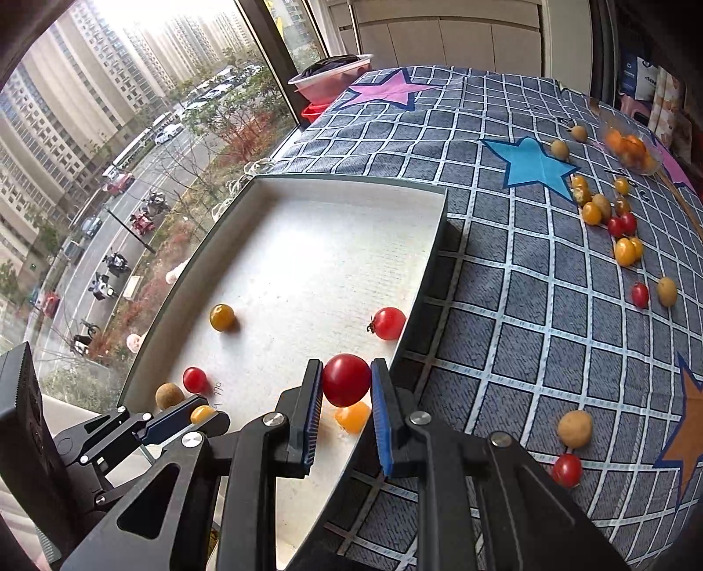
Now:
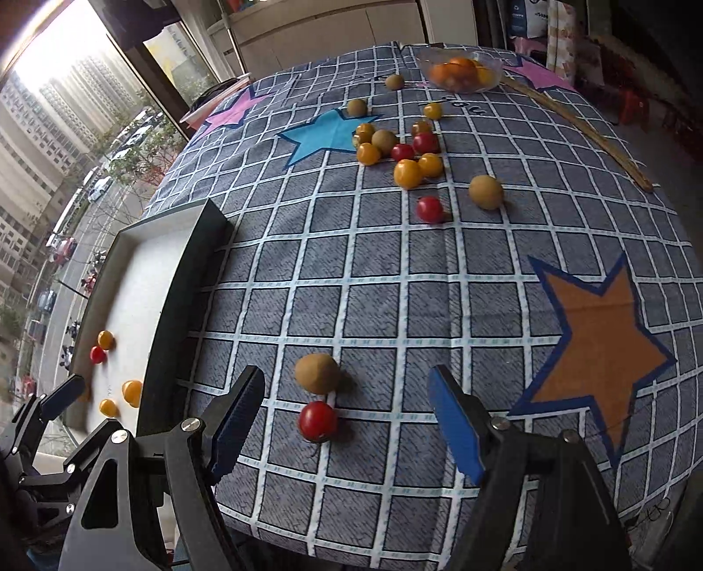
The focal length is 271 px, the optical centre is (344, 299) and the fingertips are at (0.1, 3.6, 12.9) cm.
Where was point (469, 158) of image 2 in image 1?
[650, 249]
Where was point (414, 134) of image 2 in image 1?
[620, 210]
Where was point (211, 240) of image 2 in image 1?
[439, 239]
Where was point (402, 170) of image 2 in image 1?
[623, 248]
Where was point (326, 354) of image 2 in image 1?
[579, 411]
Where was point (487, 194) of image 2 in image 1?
[670, 295]
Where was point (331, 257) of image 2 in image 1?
[576, 313]
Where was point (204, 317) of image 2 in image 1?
[433, 338]
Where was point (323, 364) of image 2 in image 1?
[590, 423]
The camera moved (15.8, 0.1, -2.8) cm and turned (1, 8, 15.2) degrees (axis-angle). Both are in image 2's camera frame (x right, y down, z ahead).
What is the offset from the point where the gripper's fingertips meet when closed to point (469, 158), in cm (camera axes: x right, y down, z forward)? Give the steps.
Match in image 1: (650, 249)
Lens distortion: too large to triangulate
Depth ~ 20.4 cm
Right of the camera ~ 11.5 cm
Down from the camera ~ -13.0 cm
From the fingertips = (right, down, depth) - fingertips = (11.5, -13.0, 20.4) - (0.1, 3.6, 12.9) = (11.4, -16.6, 7.5) cm
Between the fingers? no
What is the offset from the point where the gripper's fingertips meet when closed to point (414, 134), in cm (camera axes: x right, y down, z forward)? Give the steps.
Match in image 1: (620, 210)
Lens distortion: too large to triangulate
Depth ~ 22.0 cm
Right of the camera ~ 6.7 cm
Down from the camera ~ -16.0 cm
From the fingertips = (right, down, depth) - fingertips = (6.7, -16.0, 22.0) - (0.1, 3.6, 12.9) = (6.6, -19.6, 9.1) cm
Between the fingers? no
